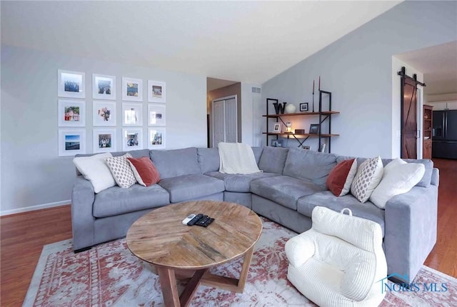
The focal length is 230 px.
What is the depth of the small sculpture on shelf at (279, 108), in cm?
530.9
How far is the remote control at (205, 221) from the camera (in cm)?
166.9
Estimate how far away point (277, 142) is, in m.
5.406
